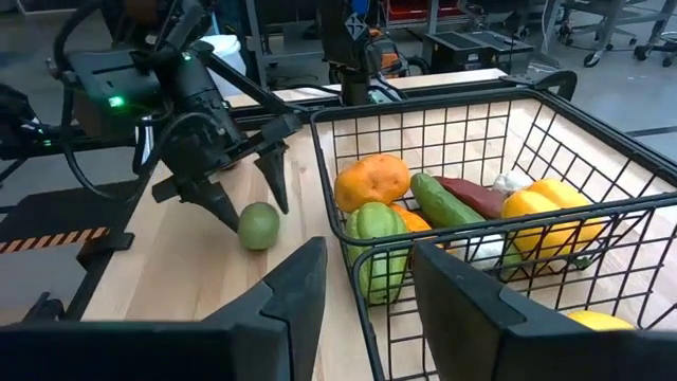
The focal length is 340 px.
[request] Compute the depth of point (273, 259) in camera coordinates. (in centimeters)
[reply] Around 38.8 cm
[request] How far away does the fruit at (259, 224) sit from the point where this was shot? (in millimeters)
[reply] Around 380 mm
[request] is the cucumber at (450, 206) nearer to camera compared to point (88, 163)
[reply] Yes
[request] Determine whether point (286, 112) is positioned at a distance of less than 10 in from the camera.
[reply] No
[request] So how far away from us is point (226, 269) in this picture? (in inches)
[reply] Around 15.0 in
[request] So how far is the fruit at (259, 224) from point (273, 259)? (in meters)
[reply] Around 0.043 m
